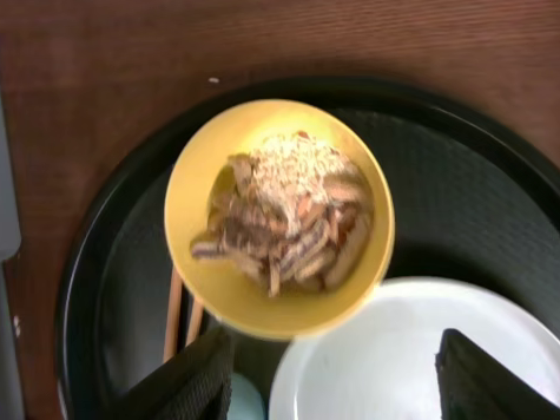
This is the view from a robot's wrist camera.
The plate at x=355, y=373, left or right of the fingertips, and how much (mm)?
right by 14
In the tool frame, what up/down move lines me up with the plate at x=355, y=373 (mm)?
down by 125
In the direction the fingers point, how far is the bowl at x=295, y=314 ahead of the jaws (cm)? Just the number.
9.3
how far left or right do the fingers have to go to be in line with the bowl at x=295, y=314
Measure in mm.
left by 21
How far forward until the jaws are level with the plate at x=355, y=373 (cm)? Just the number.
10.5
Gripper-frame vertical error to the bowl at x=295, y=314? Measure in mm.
down by 69
